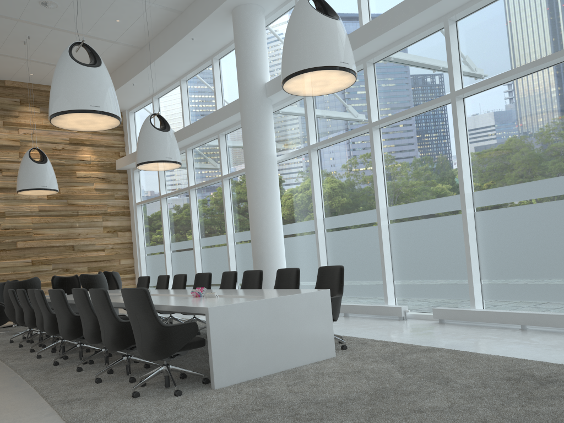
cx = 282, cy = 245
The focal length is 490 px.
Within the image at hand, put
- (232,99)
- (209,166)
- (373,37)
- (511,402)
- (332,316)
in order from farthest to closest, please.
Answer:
1. (209,166)
2. (232,99)
3. (373,37)
4. (332,316)
5. (511,402)

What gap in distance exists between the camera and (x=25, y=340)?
8.07m

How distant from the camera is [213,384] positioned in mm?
4324

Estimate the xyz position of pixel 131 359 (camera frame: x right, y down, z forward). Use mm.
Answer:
(-1586, 1211, 5163)

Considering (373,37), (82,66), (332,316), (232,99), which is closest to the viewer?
(332,316)

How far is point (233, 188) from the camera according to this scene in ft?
38.6

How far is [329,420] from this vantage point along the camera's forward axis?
3269 millimetres

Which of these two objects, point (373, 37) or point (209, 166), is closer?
point (373, 37)

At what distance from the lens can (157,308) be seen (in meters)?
5.17

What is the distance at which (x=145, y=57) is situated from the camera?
12.3m

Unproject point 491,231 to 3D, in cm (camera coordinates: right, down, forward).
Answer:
(282, -19, 658)

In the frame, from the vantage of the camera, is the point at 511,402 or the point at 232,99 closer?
the point at 511,402

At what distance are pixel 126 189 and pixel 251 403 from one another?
42.3 ft

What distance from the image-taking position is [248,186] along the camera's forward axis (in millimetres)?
9696

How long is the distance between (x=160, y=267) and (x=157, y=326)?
10.8 m

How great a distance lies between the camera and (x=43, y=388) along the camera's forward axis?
4949 millimetres

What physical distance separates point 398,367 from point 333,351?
34.1 inches

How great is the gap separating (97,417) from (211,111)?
32.0 feet

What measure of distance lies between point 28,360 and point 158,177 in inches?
327

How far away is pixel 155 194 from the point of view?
14712 mm

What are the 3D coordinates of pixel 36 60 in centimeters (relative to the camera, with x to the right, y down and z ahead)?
(-633, -475, 1257)

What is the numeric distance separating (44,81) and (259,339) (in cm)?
1269

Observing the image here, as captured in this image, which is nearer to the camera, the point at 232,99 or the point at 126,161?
the point at 232,99
